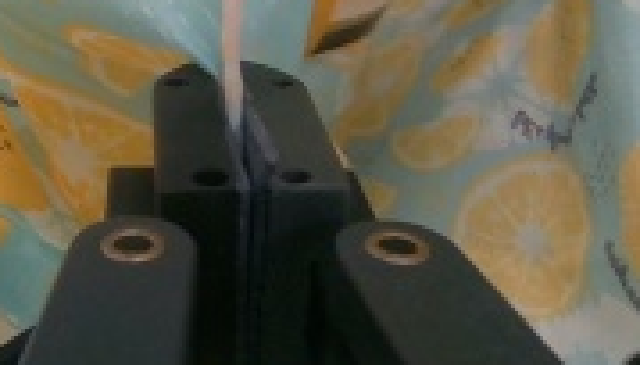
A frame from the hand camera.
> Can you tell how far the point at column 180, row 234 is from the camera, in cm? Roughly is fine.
Around 8 centimeters.
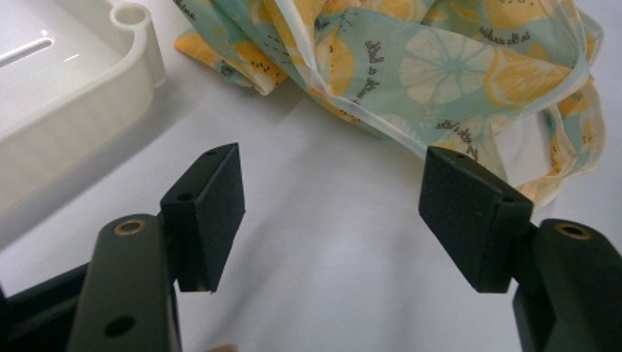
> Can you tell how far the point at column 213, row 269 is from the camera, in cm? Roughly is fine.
Around 8 centimeters.
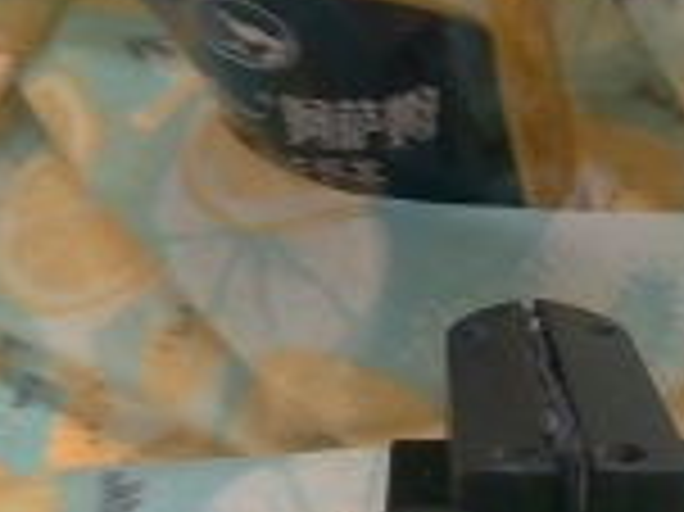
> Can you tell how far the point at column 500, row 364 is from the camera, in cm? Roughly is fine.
Around 10 centimeters.
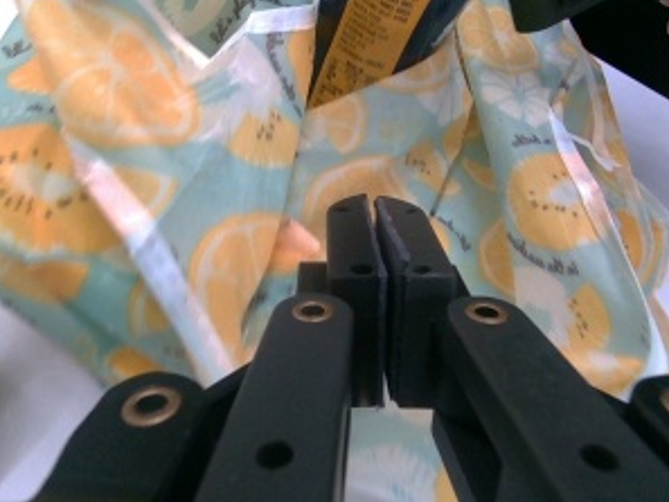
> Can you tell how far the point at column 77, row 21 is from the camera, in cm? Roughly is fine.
Around 13 centimeters.
